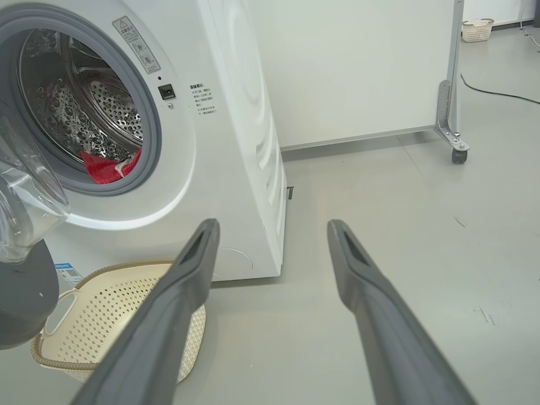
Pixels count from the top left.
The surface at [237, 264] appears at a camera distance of 65 cm.
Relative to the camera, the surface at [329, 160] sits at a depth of 116 cm.
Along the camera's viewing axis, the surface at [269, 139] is 79 cm out.
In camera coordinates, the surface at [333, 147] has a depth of 125 cm.
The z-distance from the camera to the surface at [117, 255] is 65 cm.
